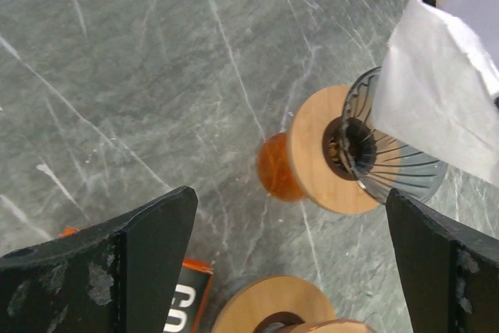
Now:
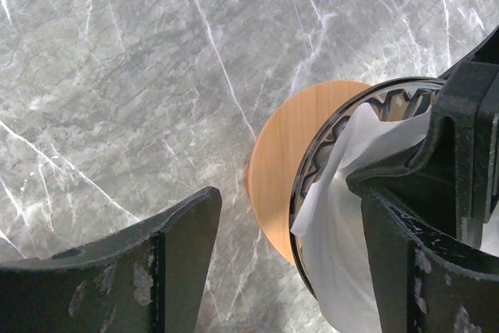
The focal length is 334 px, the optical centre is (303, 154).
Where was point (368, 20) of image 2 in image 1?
[344, 53]
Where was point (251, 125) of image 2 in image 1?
[260, 124]
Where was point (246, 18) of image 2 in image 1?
[257, 45]
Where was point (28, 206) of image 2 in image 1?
[91, 176]
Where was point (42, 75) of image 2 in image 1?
[107, 76]
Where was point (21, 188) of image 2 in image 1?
[86, 161]
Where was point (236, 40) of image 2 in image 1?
[249, 60]
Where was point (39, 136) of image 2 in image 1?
[102, 121]
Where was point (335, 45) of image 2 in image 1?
[321, 70]
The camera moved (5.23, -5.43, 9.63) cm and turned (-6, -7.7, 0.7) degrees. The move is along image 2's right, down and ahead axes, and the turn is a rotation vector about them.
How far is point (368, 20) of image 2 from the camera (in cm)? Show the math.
In image 1: (344, 53)
Lens distortion: small
Without the rotation = (344, 53) rotated by (6, 7.7, -0.7) degrees = (392, 9)
Parallax in x = 392 - 368 = 24 px
Pixels from centre = 392 - 303 = 89 px
Depth = (focal length · move right - pixels from centre · move ahead) / parallax = (334 · 5.23 - 89 · 9.63) / 24 = (1746.82 - 857.07) / 24 = 889.75 / 24 = 37.1 cm
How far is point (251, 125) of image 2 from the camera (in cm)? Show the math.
In image 1: (260, 124)
Lens distortion: small
Without the rotation = (260, 124) rotated by (6, 7.7, -0.7) degrees = (304, 89)
Parallax in x = 304 - 251 = 53 px
Pixels from centre = 304 - 303 = 1 px
Depth = (focal length · move right - pixels from centre · move ahead) / parallax = (334 · 5.23 - 1 · 9.63) / 53 = (1746.82 - 9.63) / 53 = 1737.19 / 53 = 32.8 cm
